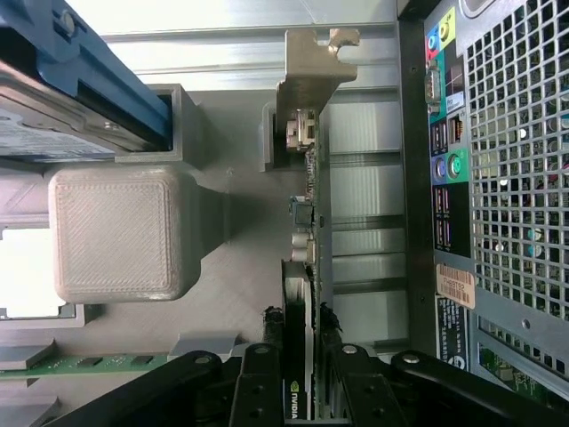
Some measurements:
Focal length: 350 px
How far is the gpu at (x=300, y=285) from me, looking through this camera?
=> About 14.2 cm.
How far is the spot at pixel (x=477, y=274) from me, looking through this camera?
=> About 16.1 cm.
How far is the spot at pixel (x=93, y=78) from me, looking through this camera?
=> About 10.2 cm.
How far is the spot at pixel (x=249, y=144) from me, looking through this camera?
=> About 20.9 cm.
How far is the spot at pixel (x=483, y=115) from me, looking through this camera?
=> About 15.2 cm.
How far is the spot at pixel (x=366, y=241) from me, looking through this camera?
=> About 21.9 cm.
Checking: how far is the spot at pixel (x=43, y=300) from my camera right now?
=> About 19.3 cm.
Depth to the spot at pixel (x=473, y=238), please.
=> About 16.3 cm.
